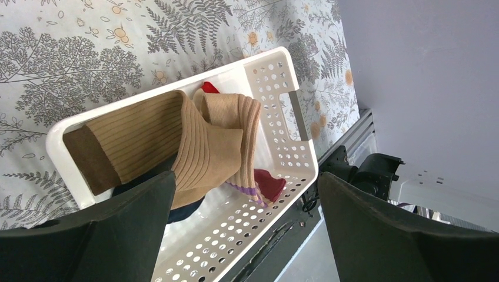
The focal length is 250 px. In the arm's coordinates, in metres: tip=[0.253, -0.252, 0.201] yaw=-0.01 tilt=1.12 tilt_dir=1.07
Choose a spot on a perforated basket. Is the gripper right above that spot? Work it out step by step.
Perforated basket: at (208, 240)
Where the gripper would land: (136, 165)
Error right in the image ≈ 0.092 m
Error up in the image ≈ -0.100 m
Image right, in the arm's axes = (cos(yaw), sin(yaw)) = (cos(-0.01), sin(-0.01)) = (1.000, -0.010)
Image up, in the arm's axes = (-sin(yaw), cos(yaw)) = (0.010, 1.000)
Move = error right · image right + error up · image up = 0.092 · (1.000, -0.010) + (-0.100) · (0.010, 1.000) = (0.091, -0.101) m
Target = tip + move = (0.253, -0.252) + (0.091, -0.101) = (0.344, -0.353) m
Distance to move = √(0.091² + (-0.101)²) = 0.136 m
Lined up (within 0.02 m)? 0.136 ≥ 0.02, so no
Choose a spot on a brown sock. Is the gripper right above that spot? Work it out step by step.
Brown sock: at (134, 136)
Where the gripper would land: (136, 165)
Error right in the image ≈ -0.002 m
Error up in the image ≈ 0.032 m
Image right, in the arm's axes = (cos(yaw), sin(yaw)) = (cos(-0.01), sin(-0.01)) = (1.000, -0.010)
Image up, in the arm's axes = (-sin(yaw), cos(yaw)) = (0.010, 1.000)
Move = error right · image right + error up · image up = -0.002 · (1.000, -0.010) + 0.032 · (0.010, 1.000) = (-0.002, 0.032) m
Target = tip + move = (0.253, -0.252) + (-0.002, 0.032) = (0.251, -0.220) m
Distance to move = √((-0.002)² + 0.032²) = 0.032 m
Lined up (within 0.02 m)? 0.032 ≥ 0.02, so no
